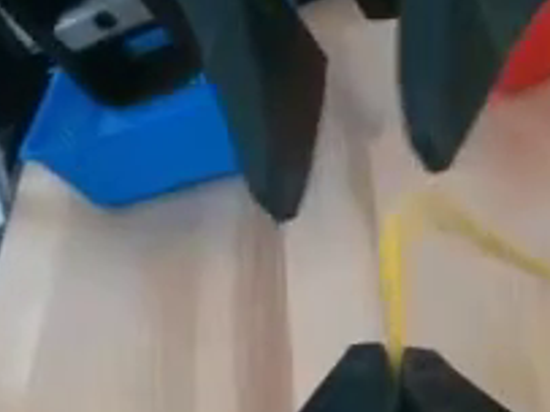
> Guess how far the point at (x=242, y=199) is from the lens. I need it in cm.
Approximately 46.1 centimeters.
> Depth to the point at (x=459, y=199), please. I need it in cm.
It's roughly 39.1 centimeters from the lens.
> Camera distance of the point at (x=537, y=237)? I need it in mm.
I'd estimate 357 millimeters.
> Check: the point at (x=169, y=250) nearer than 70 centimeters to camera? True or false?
true
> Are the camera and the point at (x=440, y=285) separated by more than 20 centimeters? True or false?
true
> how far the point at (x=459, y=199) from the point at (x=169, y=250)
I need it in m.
They're about 0.155 meters apart.
